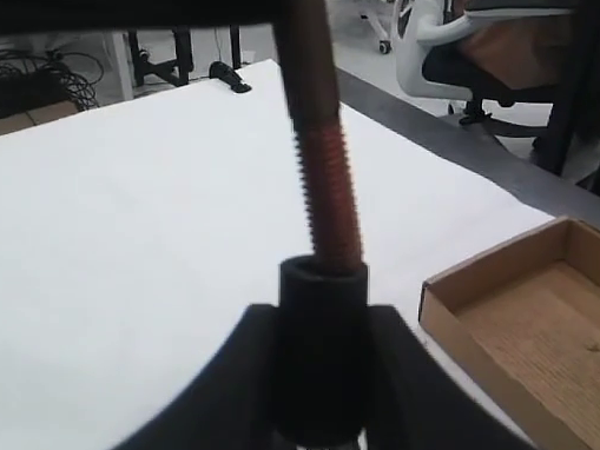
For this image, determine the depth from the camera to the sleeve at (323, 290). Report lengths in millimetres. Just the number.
104
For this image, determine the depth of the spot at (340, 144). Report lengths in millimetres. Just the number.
101
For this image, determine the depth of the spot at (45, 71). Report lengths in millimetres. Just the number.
2143
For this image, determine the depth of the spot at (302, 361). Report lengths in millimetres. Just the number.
107
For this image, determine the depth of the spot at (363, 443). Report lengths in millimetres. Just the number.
345
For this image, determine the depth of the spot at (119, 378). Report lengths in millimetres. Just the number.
391
